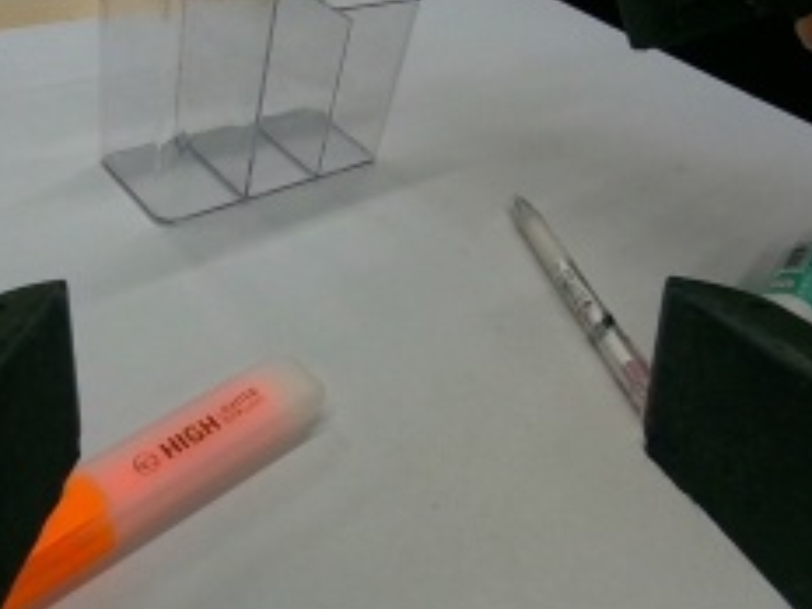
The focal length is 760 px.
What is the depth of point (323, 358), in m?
0.276
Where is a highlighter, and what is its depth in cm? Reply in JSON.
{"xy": [176, 460], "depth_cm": 21.7}
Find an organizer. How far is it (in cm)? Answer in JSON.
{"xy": [260, 57], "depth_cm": 29.2}
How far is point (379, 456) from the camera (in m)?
0.246
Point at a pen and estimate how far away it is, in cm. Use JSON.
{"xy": [586, 309], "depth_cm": 31.3}
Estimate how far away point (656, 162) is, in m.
0.443
